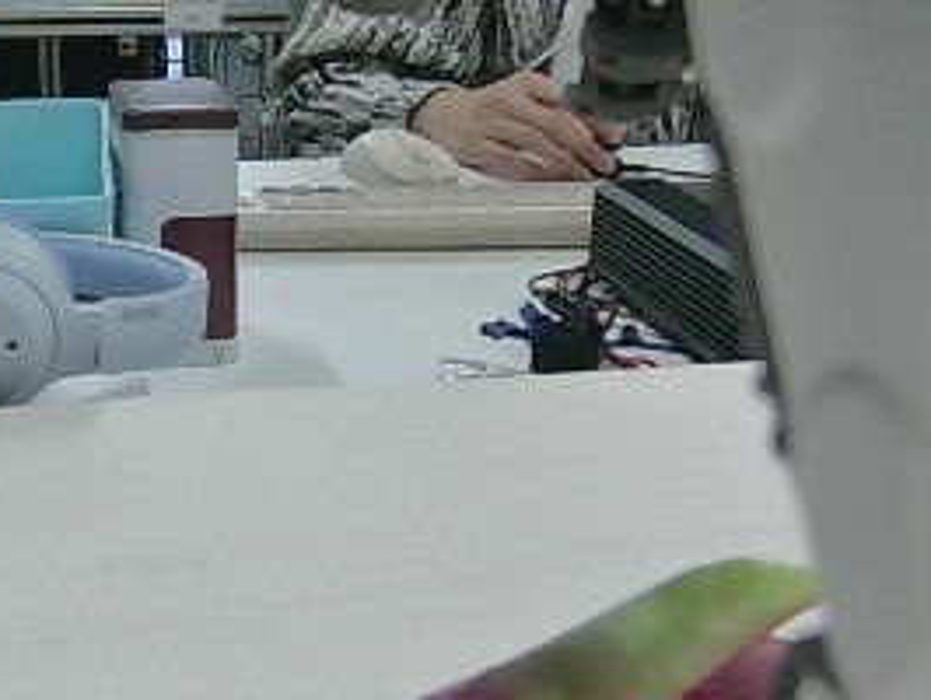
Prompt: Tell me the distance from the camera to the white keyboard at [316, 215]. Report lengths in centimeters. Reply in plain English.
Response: From where the picture was taken, the white keyboard at [316, 215] is about 101.7 centimetres away.

